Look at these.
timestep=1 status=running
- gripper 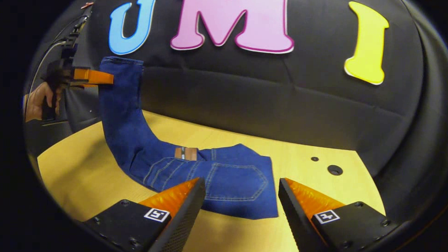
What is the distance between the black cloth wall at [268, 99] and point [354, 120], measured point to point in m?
0.31
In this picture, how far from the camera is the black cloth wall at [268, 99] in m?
0.42
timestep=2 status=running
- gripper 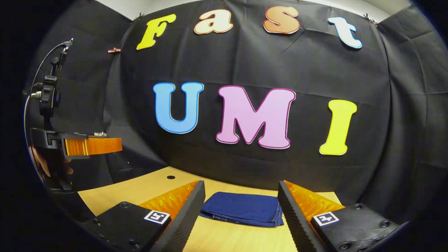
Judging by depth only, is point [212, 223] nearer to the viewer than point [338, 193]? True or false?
true
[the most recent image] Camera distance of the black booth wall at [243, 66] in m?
0.67
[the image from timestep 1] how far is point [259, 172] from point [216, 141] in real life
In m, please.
0.24
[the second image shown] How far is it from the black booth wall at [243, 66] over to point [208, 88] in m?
0.22
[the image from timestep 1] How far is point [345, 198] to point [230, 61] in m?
0.52
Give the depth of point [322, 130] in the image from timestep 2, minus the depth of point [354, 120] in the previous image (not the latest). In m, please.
0.23
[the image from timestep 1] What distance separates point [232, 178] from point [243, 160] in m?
0.06
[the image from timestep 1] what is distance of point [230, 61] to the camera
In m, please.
0.37
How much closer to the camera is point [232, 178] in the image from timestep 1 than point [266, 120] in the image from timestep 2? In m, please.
0.35
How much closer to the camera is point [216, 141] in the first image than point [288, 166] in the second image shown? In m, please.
0.15
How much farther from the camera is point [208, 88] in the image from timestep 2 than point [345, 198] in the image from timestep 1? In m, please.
0.49
